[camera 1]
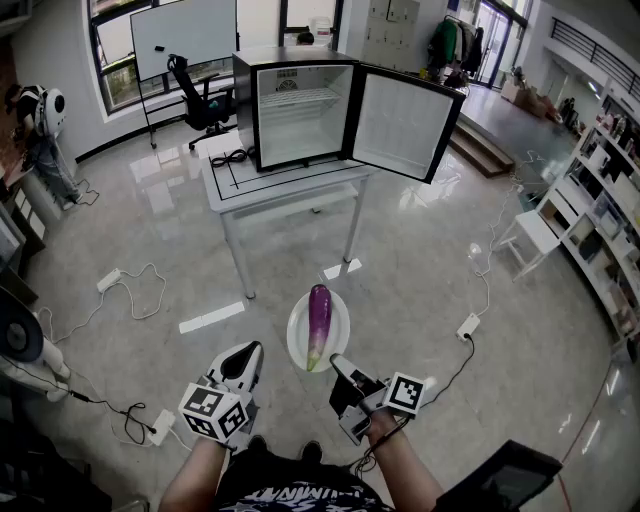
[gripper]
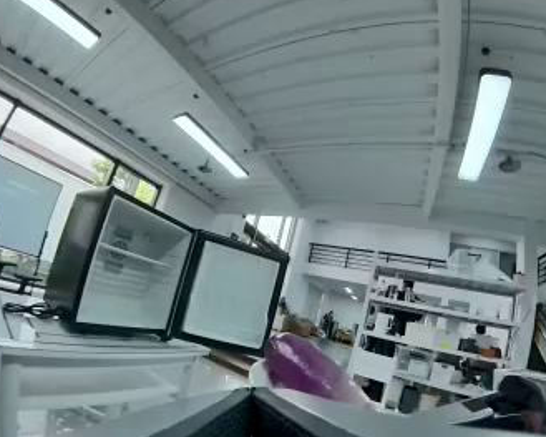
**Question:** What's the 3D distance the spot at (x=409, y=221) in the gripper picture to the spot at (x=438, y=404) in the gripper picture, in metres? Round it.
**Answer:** 2.5

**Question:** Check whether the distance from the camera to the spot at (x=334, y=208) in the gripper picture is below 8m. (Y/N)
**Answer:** Y

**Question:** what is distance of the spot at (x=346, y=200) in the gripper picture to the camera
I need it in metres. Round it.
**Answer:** 4.2

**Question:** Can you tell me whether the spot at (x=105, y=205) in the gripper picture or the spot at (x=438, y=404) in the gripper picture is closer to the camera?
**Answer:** spot at (x=105, y=205) in the gripper picture

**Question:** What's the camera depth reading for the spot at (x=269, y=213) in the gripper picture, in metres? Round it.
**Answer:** 4.5

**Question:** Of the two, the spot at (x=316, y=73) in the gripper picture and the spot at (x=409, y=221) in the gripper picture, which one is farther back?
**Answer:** spot at (x=409, y=221) in the gripper picture

